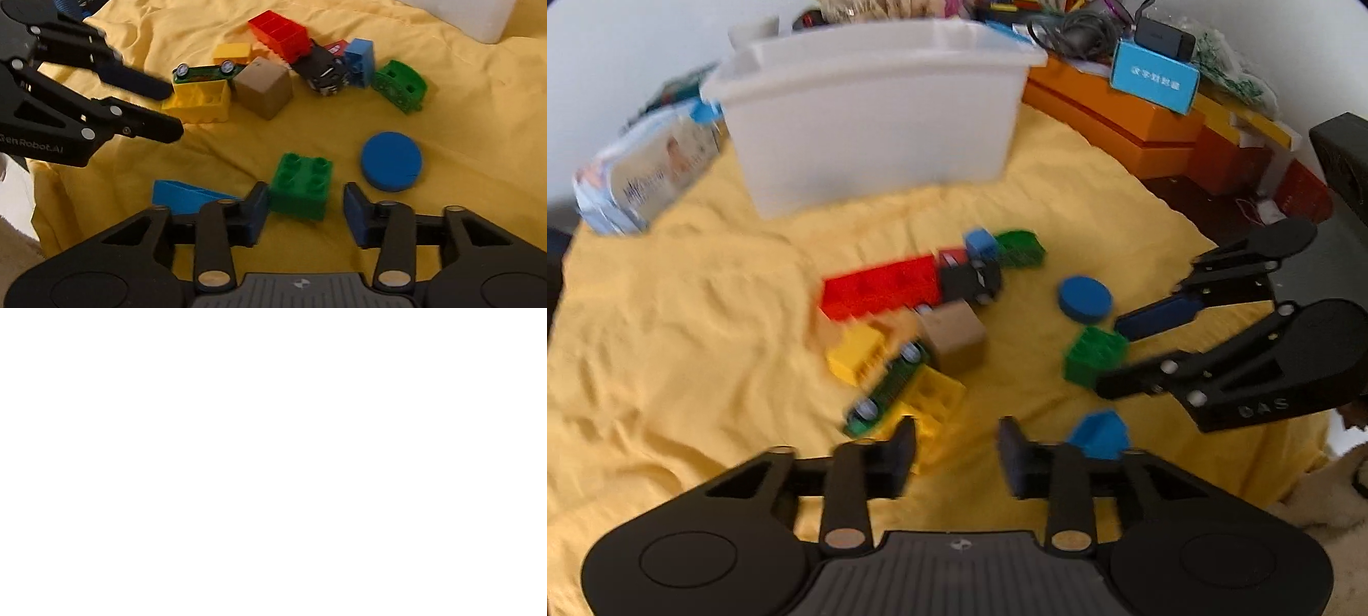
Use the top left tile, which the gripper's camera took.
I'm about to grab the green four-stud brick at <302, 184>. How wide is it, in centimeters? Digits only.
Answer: 3.2
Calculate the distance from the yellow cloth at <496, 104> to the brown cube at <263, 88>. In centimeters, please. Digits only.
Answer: 17.6
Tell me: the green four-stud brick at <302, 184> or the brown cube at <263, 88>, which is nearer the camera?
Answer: green four-stud brick
